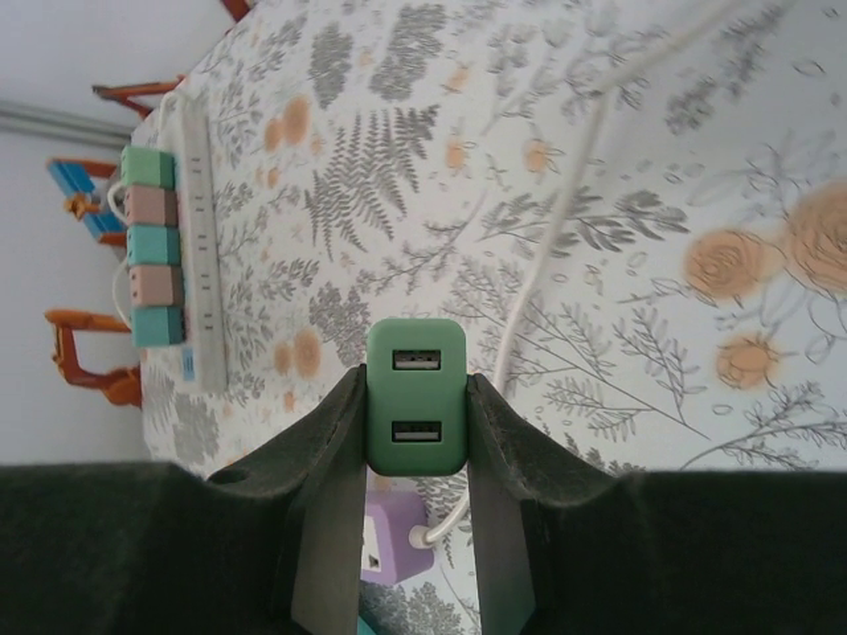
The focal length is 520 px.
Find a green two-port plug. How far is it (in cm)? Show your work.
Location: (416, 433)
Edge pixels: (416, 319), (416, 475)
Span in pixels = 475 - 319 = 156 px
Actual span ≈ 3.9 cm
Depth = focal length × actual span / span in pixels = 520 × 3.9 / 156 = 13.0 cm
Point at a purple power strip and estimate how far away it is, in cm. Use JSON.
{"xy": [392, 561], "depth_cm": 31.1}
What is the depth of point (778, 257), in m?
0.190
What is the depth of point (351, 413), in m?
0.108
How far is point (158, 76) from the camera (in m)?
0.663
